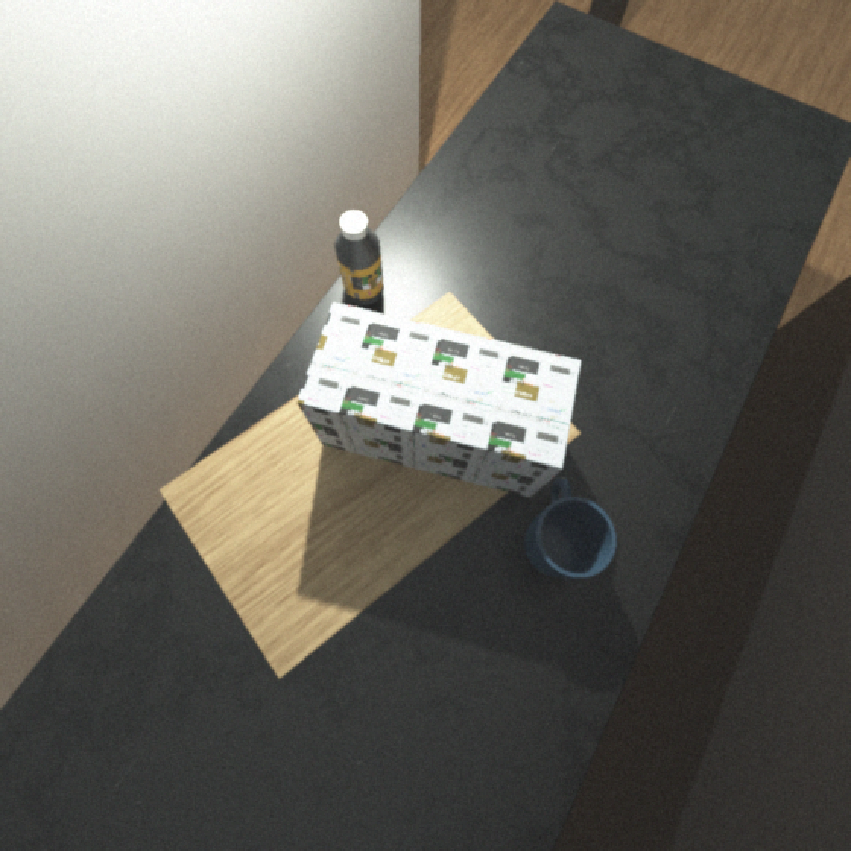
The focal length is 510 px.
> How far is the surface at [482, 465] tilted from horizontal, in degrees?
90
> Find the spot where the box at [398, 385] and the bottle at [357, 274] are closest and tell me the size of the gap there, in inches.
3.4
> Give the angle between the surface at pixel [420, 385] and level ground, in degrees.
0
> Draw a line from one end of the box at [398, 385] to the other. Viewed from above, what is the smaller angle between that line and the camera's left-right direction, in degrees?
14
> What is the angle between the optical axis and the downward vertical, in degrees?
19
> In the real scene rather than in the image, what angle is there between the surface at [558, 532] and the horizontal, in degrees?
0
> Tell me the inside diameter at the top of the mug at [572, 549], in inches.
2.9
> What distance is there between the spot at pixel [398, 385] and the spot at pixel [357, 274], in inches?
7.9
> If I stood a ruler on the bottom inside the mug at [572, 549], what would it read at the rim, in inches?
3.1
